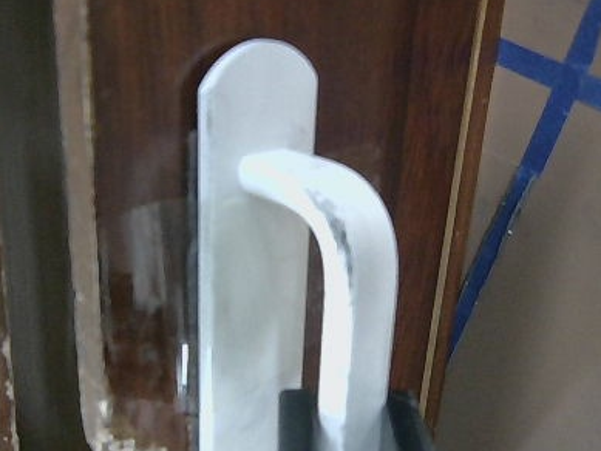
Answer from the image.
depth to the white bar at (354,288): 12.8 cm
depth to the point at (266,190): 13.6 cm
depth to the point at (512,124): 28.1 cm
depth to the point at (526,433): 30.2 cm
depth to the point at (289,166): 13.4 cm
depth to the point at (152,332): 14.1 cm
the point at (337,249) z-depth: 12.8 cm
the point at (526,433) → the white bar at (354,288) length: 20.8 cm
